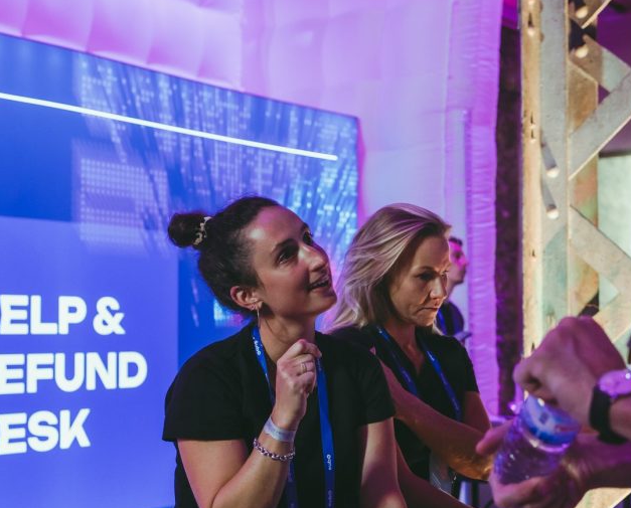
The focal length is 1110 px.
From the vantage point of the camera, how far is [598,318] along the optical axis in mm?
2832

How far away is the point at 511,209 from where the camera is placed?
932 cm

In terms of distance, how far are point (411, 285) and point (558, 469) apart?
1.61 meters

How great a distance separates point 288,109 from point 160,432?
5.26 ft

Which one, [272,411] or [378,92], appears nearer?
[272,411]

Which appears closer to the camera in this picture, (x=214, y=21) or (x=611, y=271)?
(x=611, y=271)

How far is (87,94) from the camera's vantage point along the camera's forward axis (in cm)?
378

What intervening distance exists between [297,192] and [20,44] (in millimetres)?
1616

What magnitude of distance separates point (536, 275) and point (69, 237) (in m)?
1.58

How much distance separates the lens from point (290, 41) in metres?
5.55

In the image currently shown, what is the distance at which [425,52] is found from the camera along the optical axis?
5237 mm

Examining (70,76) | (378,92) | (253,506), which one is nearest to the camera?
(253,506)

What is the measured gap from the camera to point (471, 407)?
286cm

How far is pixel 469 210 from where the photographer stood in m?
5.27

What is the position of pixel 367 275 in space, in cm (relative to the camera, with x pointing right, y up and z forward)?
(13, -5, 279)

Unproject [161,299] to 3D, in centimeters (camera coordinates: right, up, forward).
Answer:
(-56, -16, 401)

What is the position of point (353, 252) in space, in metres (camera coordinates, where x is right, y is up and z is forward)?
(0.10, 0.00, 2.87)

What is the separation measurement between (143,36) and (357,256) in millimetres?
2625

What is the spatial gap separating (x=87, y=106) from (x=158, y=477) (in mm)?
1328

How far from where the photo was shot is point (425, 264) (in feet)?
9.20

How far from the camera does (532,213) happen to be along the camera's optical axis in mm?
2866

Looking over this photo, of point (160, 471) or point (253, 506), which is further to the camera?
point (160, 471)

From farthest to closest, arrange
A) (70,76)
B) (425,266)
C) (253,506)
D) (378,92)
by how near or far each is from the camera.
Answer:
(378,92), (70,76), (425,266), (253,506)
